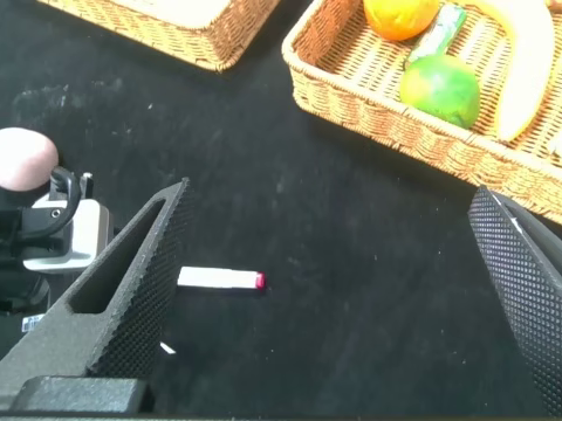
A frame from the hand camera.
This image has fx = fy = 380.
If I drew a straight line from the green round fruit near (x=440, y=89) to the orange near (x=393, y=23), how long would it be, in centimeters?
10.5cm.
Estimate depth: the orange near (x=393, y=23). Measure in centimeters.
36.9cm.
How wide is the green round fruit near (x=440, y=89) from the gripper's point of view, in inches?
2.6in.
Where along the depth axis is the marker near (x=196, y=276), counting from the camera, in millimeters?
347mm.
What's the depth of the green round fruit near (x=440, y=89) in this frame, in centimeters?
31.0cm.
